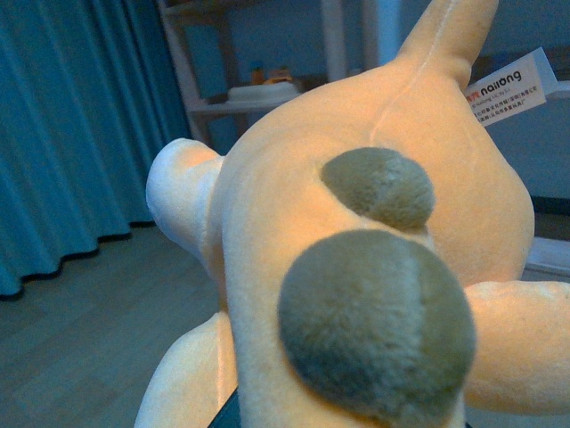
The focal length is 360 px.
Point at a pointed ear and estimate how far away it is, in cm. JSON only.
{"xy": [445, 37], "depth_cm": 13.4}
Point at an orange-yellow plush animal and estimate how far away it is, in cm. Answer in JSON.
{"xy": [356, 195], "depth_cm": 6.9}
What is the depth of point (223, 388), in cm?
10.8
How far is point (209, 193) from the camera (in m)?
0.123
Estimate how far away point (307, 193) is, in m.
0.071
